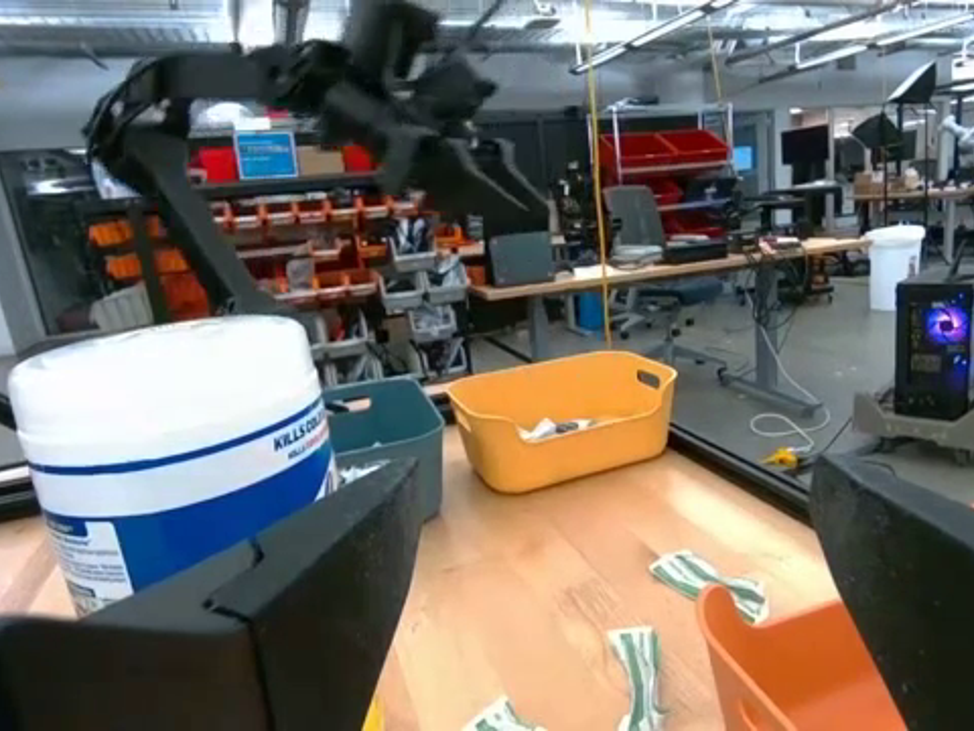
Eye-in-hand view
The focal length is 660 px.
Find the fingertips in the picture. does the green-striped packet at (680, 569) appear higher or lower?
In the picture, the green-striped packet at (680, 569) appears lower than the fingertips.
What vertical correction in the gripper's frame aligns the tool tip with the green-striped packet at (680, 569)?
Shift 0.224 meters down.
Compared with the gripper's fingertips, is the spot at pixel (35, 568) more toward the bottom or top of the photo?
The spot at pixel (35, 568) is nearer the bottom of the photo than the gripper's fingertips.
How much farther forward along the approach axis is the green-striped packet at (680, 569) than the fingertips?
Around 0.269 meters to go.
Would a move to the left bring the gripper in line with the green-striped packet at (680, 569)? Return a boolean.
false
